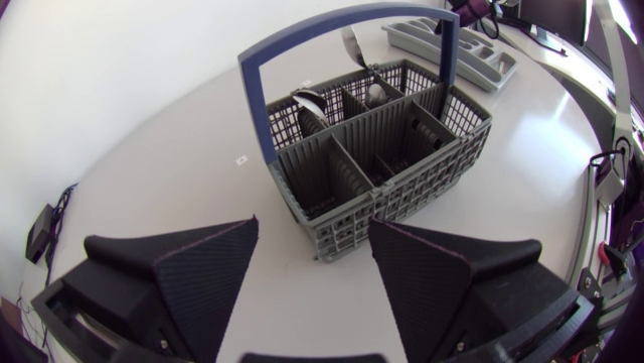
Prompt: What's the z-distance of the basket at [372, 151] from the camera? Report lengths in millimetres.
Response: The depth is 249 millimetres.

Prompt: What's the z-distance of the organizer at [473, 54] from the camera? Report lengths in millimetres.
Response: The depth is 416 millimetres.

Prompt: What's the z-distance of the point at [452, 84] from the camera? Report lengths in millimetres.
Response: The depth is 219 millimetres.

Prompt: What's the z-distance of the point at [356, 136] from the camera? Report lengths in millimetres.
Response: The depth is 226 millimetres.

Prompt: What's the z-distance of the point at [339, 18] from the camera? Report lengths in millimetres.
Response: The depth is 129 millimetres.

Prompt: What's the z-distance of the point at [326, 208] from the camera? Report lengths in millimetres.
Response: The depth is 268 millimetres.

